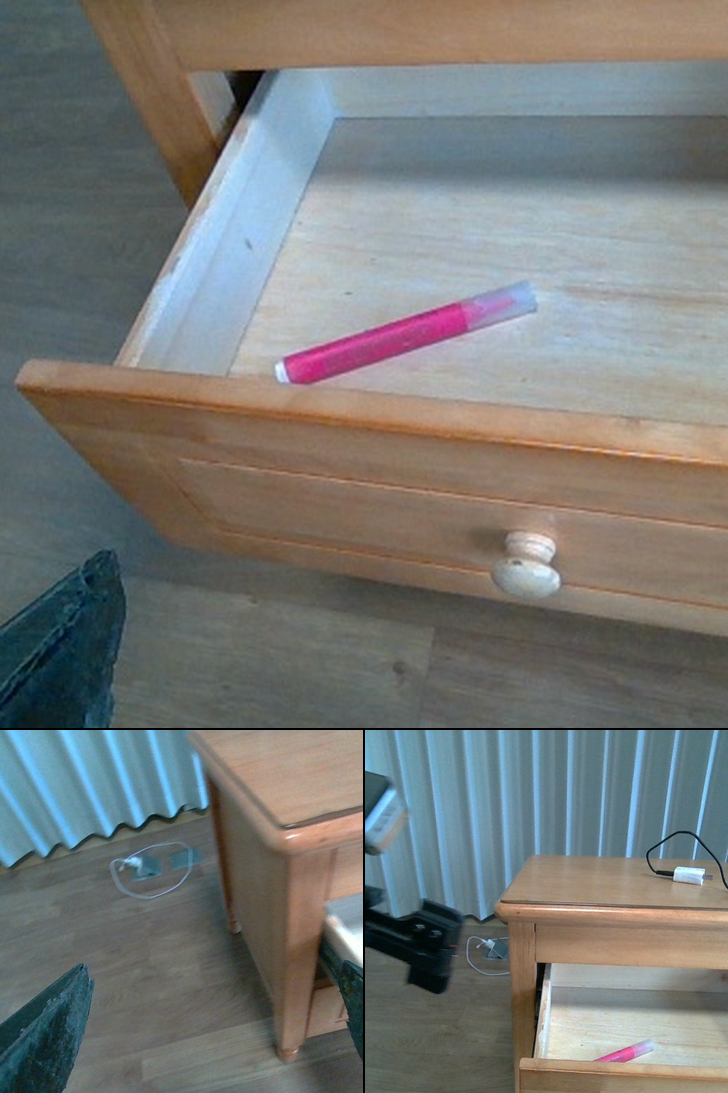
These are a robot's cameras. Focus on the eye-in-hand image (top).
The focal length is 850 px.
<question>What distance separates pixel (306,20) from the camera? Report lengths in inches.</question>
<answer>About 14 inches</answer>
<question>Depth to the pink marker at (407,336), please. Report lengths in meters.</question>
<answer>About 0.41 meters</answer>
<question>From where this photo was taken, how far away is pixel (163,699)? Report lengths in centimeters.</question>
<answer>About 65 centimeters</answer>
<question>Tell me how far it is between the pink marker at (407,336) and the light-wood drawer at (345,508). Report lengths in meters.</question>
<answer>About 0.11 meters</answer>
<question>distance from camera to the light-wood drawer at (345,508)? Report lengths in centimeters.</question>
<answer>About 33 centimeters</answer>
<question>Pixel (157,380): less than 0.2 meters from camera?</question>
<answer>No</answer>
